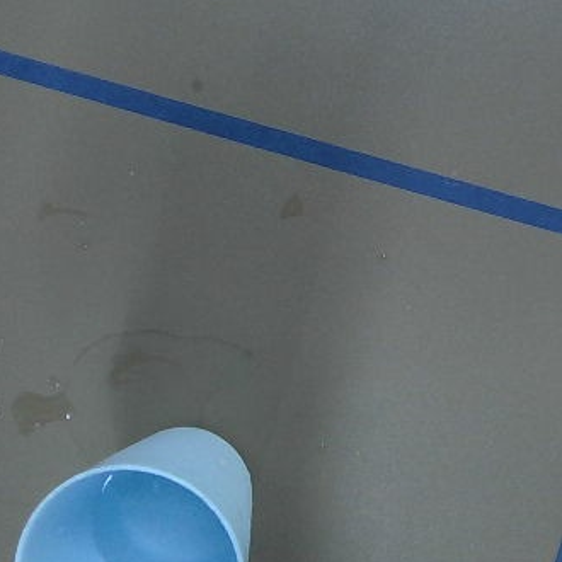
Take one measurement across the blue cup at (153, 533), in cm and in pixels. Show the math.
True size ≈ 7.6 cm
Endpoints: (22, 533), (249, 533)
Apparent size = 249 − 22 = 227 px
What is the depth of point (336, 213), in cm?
33.3
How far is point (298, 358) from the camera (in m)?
0.337
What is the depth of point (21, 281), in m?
0.340
